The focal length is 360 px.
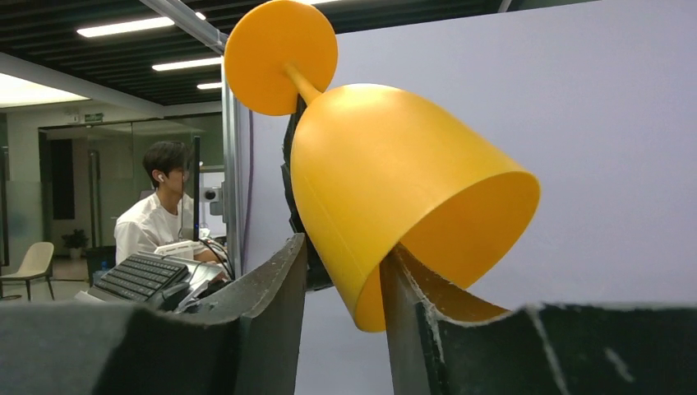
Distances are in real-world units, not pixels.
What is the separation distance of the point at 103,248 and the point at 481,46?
527.0 centimetres

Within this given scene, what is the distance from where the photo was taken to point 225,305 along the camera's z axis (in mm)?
74

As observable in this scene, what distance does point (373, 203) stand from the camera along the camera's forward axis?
0.12m

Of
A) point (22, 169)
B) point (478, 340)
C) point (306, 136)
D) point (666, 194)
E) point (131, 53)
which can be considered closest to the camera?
point (478, 340)

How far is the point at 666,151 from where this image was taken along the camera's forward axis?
65.6 cm

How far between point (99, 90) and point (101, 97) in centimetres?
10.1

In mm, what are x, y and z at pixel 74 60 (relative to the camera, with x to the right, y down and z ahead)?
(-2944, -1493, 3804)

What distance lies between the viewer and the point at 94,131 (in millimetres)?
4889

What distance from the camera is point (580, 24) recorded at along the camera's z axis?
2.226 ft

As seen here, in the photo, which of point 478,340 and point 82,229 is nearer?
point 478,340

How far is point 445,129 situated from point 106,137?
231.24 inches

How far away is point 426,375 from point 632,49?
0.85 m

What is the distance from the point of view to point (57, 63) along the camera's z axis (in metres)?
3.86

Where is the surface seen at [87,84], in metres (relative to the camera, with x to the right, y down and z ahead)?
(-3.171, -1.398, 4.305)

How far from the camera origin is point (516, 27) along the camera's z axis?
70.2 cm

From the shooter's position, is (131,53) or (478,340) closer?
(478,340)

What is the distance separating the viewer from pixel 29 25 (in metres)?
3.09

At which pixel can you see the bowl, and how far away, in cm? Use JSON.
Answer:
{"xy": [387, 164], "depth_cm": 12.2}
